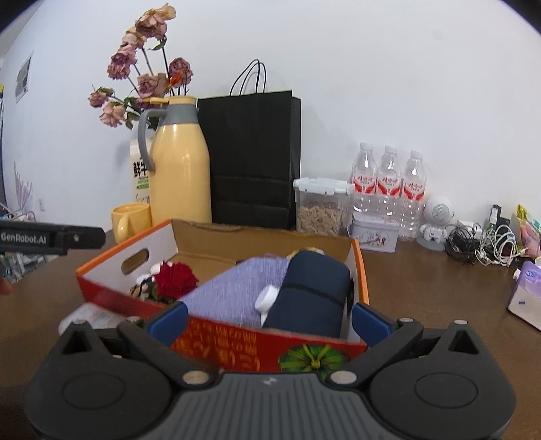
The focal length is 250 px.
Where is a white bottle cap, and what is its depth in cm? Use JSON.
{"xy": [267, 297], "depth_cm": 24.3}
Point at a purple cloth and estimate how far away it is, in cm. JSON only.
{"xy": [226, 298], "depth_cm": 24.3}
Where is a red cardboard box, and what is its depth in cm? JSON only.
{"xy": [211, 249], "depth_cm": 44.2}
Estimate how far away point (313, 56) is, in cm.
50.6
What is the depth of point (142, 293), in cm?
30.4
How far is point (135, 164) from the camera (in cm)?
55.4
